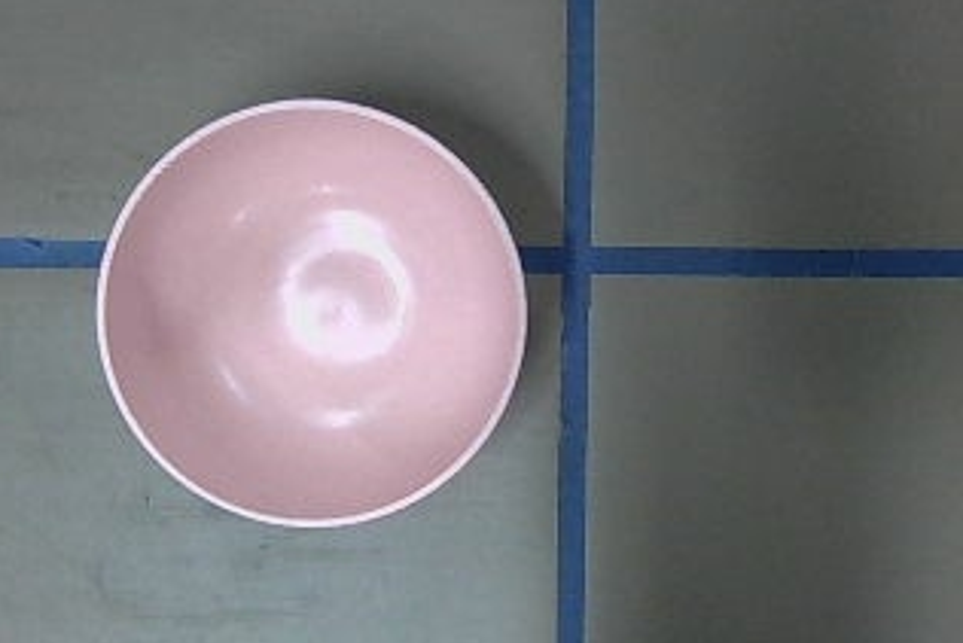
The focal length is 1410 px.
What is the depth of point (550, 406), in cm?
49.9
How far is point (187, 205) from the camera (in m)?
0.46
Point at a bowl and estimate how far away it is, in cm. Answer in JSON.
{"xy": [312, 281], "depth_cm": 49.0}
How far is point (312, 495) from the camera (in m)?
0.46
